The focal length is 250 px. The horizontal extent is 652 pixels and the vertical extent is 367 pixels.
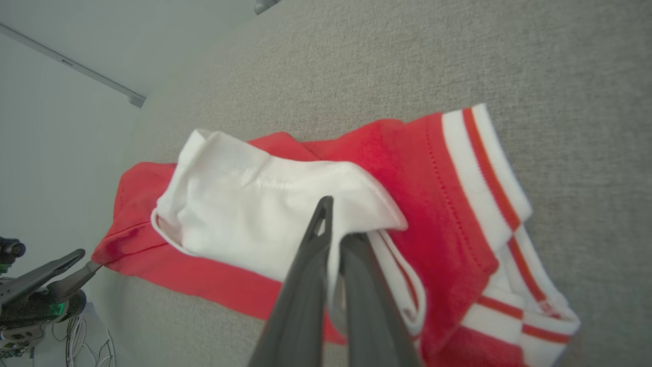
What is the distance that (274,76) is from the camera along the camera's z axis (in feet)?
0.731

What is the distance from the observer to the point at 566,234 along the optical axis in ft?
0.296

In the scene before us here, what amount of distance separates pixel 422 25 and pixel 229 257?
17.3cm

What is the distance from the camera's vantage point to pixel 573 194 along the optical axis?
92 mm

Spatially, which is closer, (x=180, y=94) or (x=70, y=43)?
(x=180, y=94)

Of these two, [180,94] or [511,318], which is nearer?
[511,318]

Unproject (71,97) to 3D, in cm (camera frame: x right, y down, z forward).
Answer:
(-104.0, -34.5, 97.6)

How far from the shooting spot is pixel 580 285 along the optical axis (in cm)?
8.4

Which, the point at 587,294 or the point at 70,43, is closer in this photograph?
the point at 587,294

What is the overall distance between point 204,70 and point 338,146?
289 mm

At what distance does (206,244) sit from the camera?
123 mm

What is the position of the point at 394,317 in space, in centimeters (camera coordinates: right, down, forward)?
(1.6, 3.1, 5.7)

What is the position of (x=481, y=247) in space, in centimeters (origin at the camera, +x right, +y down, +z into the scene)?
(5.1, 2.1, 8.1)

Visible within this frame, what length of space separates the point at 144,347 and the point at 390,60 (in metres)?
0.368

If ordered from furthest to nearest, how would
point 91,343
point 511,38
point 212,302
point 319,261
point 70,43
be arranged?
point 91,343
point 70,43
point 212,302
point 511,38
point 319,261

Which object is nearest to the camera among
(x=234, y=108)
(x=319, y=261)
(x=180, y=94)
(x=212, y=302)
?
(x=319, y=261)

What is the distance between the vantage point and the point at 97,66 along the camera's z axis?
38.56 inches

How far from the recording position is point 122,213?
27.7 centimetres

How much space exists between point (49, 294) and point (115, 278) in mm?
73

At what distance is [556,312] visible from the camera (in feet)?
0.274

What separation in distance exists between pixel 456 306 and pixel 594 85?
0.106m

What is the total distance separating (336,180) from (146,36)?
100.1 centimetres

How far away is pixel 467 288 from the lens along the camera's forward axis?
0.084m
